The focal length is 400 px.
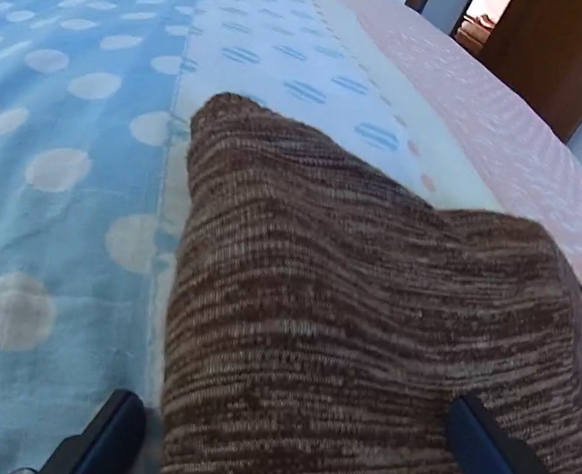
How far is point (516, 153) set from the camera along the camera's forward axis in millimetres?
359

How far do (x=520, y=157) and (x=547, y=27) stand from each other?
229.4 centimetres

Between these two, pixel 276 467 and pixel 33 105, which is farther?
pixel 33 105

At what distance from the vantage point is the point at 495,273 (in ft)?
0.470

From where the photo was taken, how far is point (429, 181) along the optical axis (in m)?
0.241

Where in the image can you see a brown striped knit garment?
(357,366)

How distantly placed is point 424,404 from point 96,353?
96 millimetres

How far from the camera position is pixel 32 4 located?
0.296 meters

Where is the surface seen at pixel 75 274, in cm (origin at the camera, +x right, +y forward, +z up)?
(-7.2, 11.9, -1.1)

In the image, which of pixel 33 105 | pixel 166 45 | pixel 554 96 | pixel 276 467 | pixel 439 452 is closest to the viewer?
pixel 276 467

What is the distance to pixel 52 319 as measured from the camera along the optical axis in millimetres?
106

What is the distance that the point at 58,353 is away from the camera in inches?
3.92

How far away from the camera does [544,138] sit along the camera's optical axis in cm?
47.4

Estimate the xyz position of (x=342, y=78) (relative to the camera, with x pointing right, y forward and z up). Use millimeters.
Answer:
(41, 310, 131)

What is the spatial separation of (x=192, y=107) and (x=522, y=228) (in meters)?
0.178

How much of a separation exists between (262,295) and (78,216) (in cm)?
9.0

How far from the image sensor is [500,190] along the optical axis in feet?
0.909

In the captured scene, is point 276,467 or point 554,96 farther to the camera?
point 554,96
